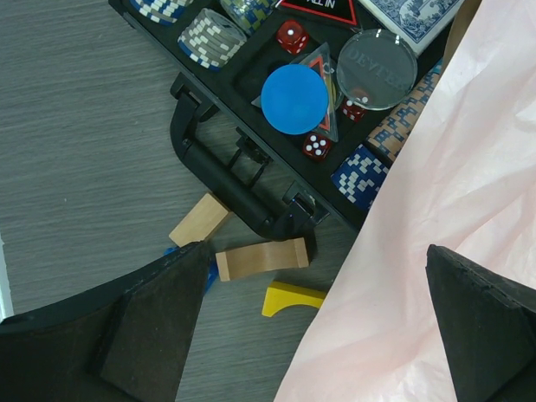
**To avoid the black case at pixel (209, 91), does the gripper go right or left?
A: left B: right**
B

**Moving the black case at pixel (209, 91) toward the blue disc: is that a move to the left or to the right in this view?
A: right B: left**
A

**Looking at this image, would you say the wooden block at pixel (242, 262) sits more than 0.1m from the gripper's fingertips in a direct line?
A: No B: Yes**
B

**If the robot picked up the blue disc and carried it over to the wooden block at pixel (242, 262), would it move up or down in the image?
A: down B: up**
A

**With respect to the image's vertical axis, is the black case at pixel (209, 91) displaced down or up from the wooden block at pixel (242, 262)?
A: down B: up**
B

